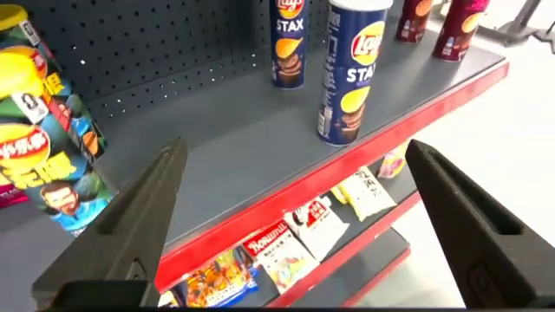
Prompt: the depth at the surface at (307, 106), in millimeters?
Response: Close to 517 mm.

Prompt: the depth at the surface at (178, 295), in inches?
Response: About 26.2 in from the camera.

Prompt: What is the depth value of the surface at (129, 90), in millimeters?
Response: Close to 499 mm.

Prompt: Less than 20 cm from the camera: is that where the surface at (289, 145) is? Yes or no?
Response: no

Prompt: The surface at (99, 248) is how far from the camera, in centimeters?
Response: Its depth is about 7.3 cm.

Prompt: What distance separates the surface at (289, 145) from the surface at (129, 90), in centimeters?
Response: About 30.2 cm.

